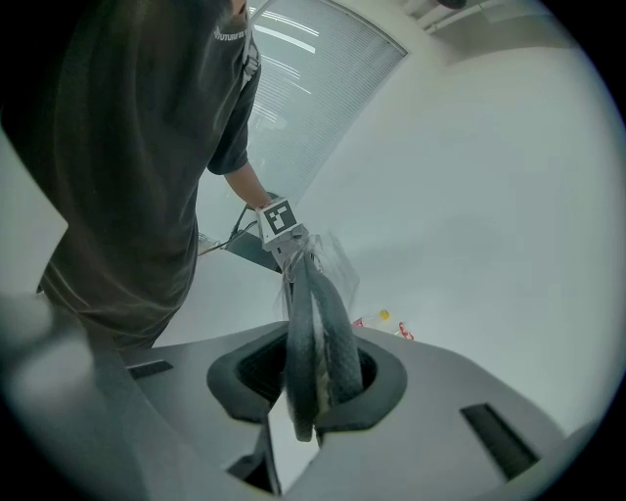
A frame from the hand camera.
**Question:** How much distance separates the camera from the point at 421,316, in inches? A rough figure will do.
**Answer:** Around 13 in.

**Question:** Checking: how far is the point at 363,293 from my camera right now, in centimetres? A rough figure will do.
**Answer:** Around 53 cm.

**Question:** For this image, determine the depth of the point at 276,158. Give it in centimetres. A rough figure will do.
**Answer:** Around 102 cm.

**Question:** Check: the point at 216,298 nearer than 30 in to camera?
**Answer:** Yes.

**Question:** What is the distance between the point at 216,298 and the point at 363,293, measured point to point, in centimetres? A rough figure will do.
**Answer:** Around 49 cm.

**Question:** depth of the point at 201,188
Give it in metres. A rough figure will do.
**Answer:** Around 1.00 m.

